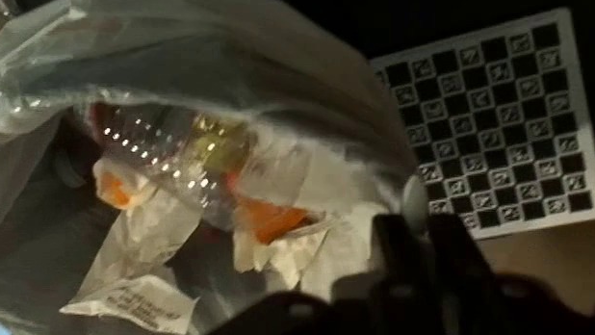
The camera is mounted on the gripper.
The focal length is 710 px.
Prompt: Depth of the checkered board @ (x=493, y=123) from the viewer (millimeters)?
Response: Somewhere near 616mm.

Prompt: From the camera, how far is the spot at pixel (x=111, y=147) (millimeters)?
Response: It's about 373mm away.

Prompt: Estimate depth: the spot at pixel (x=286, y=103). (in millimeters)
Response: Roughly 297mm.

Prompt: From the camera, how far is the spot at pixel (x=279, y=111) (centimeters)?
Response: It's roughly 29.4cm from the lens.

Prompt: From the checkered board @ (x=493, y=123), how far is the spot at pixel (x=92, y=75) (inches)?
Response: About 16.2in.

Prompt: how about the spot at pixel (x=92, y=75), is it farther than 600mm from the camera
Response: No

